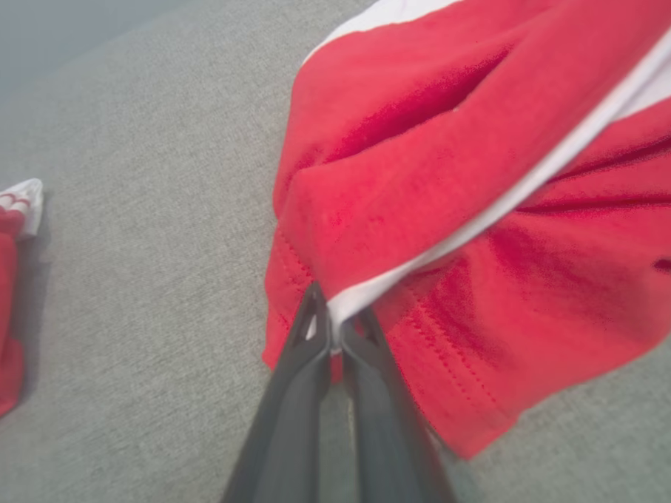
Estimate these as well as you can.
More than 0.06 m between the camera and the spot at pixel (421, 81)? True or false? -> true
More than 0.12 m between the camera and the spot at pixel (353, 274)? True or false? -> false
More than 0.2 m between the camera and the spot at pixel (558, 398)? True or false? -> false
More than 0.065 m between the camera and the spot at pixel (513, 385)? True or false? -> true
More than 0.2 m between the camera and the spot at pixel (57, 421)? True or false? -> false
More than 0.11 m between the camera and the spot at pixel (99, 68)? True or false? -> true
